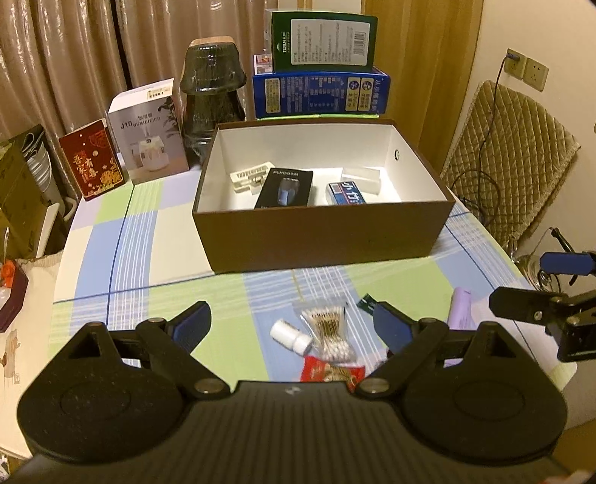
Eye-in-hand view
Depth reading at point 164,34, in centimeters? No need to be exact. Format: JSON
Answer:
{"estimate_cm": 98}
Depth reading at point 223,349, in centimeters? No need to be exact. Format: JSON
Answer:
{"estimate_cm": 32}
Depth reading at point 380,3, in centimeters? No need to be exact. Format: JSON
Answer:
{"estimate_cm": 52}
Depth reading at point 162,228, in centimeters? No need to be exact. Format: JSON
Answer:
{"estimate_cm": 45}
